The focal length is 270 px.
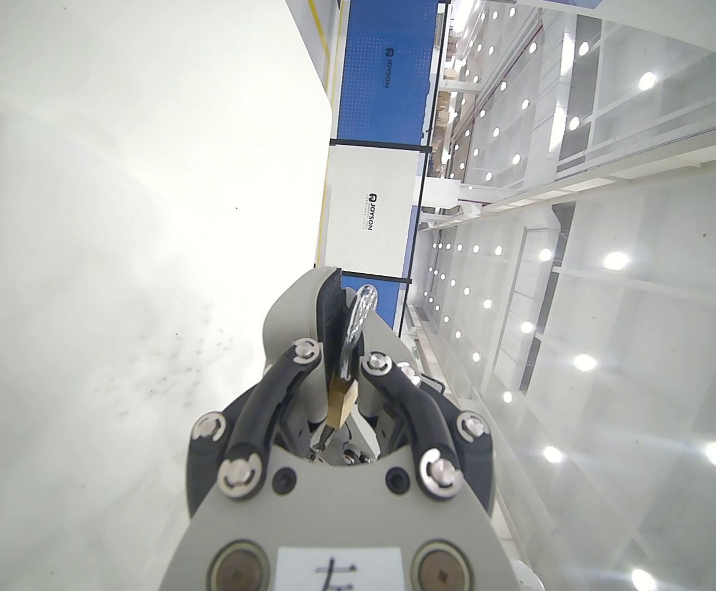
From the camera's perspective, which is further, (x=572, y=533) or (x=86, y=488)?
(x=572, y=533)

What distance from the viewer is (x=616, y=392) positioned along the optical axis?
5235 millimetres

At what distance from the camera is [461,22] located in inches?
327.22

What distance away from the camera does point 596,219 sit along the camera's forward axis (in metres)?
6.117

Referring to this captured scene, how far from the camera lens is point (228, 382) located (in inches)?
11.68

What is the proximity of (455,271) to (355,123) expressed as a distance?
962.3cm

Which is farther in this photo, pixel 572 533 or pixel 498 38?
pixel 498 38

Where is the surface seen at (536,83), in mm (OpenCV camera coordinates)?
(4973, -5573, 6575)

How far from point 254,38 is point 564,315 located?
354.41 inches

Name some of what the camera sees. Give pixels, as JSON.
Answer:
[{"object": "silver shackle", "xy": [358, 315]}]

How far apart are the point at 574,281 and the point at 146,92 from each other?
8.942 metres

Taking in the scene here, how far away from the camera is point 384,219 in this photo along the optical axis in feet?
9.292

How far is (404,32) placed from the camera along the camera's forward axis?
2332 mm

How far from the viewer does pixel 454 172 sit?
10.604m

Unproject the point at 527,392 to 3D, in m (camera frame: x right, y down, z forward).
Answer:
(5.467, 2.977, 7.962)

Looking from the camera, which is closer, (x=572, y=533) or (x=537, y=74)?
(x=572, y=533)

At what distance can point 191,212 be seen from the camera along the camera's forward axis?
0.629ft

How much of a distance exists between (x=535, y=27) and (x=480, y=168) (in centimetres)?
414.3
